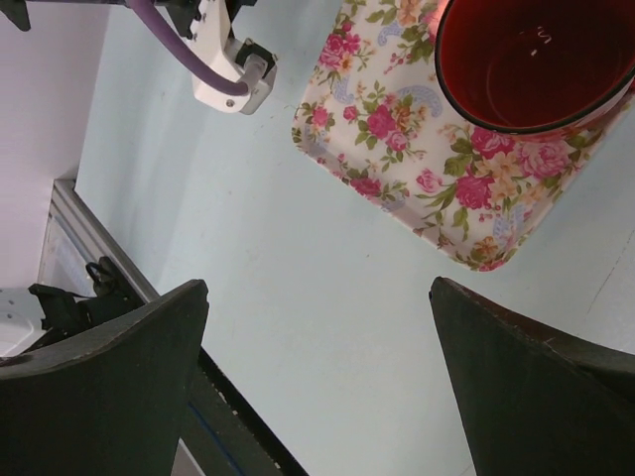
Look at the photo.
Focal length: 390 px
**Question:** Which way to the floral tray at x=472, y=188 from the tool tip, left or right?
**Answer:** Right

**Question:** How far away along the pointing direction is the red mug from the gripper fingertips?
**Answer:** Approximately 15.5 cm

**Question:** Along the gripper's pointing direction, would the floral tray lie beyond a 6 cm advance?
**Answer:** Yes

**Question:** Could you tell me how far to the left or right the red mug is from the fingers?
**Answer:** Right by 13.5 cm

